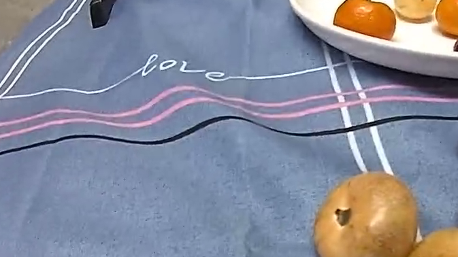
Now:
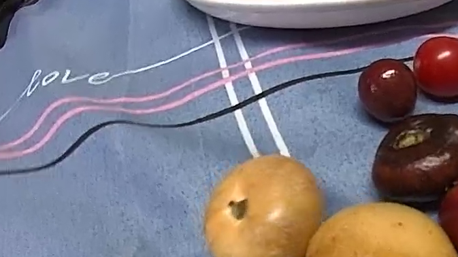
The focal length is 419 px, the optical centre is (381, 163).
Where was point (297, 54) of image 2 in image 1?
[406, 94]
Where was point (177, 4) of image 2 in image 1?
[295, 26]
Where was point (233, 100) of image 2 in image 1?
[347, 122]
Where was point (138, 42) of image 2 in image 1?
[254, 52]
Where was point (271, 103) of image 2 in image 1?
[381, 132]
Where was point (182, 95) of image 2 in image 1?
[299, 109]
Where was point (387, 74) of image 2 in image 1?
out of view
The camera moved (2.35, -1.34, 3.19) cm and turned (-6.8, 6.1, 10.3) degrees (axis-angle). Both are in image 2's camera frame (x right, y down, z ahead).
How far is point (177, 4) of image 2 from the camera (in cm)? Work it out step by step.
In image 1: (295, 26)
Lens distortion: too large to triangulate
Depth by eye: about 26.8 cm
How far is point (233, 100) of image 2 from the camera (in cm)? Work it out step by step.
In image 1: (347, 122)
Lens distortion: too large to triangulate
Depth by eye: about 20.2 cm
